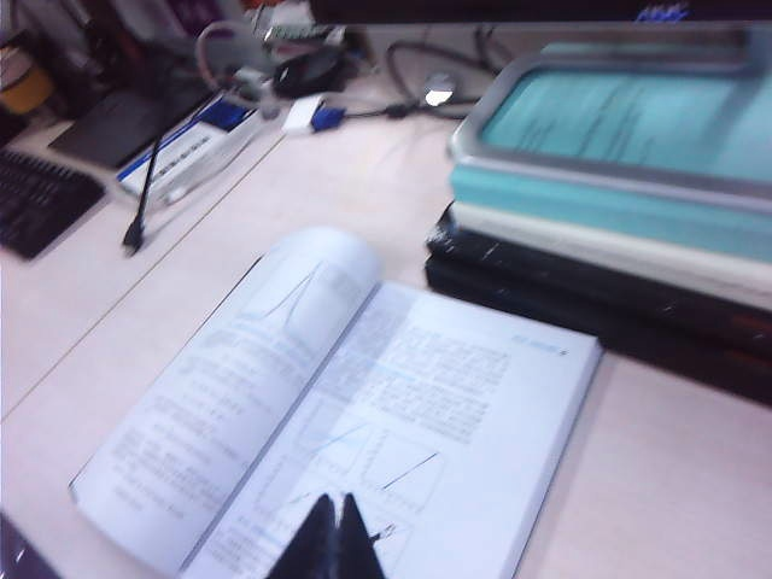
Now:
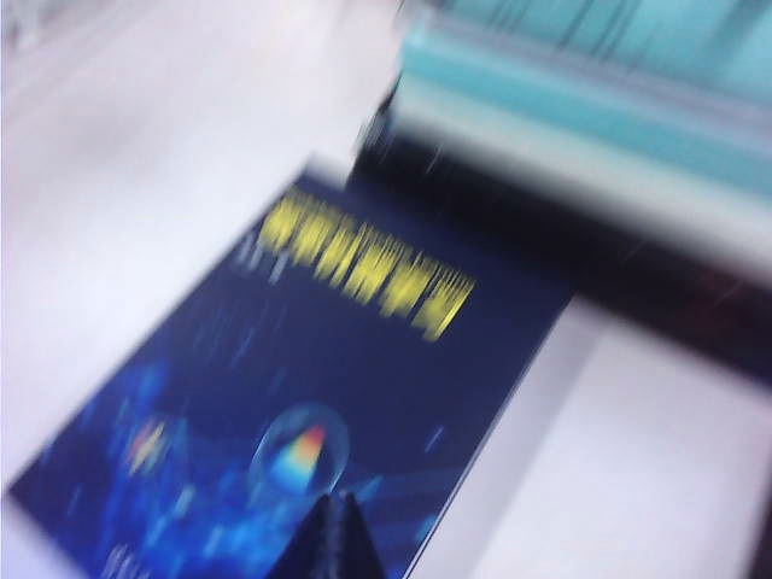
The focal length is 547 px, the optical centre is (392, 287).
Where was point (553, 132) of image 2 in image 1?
[577, 231]
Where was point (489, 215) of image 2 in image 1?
[536, 302]
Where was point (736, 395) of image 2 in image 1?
out of view
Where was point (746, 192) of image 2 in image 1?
[746, 263]
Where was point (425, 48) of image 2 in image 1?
[467, 180]
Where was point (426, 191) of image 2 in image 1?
[482, 287]
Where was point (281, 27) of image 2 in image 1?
[362, 171]
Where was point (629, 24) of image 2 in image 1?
[628, 142]
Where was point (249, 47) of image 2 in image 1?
[338, 190]
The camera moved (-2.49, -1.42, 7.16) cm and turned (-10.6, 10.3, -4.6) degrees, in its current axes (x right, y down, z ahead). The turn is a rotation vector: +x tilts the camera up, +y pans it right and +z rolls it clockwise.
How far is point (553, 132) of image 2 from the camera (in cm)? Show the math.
Same point in image 1: (577, 231)
Lens distortion: small
With the camera's turn undone = (577, 231) rotated by (10.6, -10.3, 4.6) degrees = (485, 142)
Disparity in x = 485 - 553 = -68 px
Pixels from centre = 485 - 392 = 93 px
Depth = (focal length * move right - pixels from centre * move ahead) / disparity = (547 * (-2.49) - 93 * 7.16) / (-68) = (-1362.03 - 665.88) / (-68) = -2027.91 / (-68) = 29.8 cm
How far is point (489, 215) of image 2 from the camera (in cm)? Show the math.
Same point in image 1: (536, 302)
Lens distortion: small
With the camera's turn undone = (536, 302) rotated by (10.6, -10.3, 4.6) degrees = (438, 208)
Disparity in x = 438 - 489 = -51 px
Pixels from centre = 438 - 392 = 46 px
Depth = (focal length * move right - pixels from centre * move ahead) / disparity = (547 * (-2.49) - 46 * 7.16) / (-51) = (-1362.03 - 329.36) / (-51) = -1691.39 / (-51) = 33.2 cm
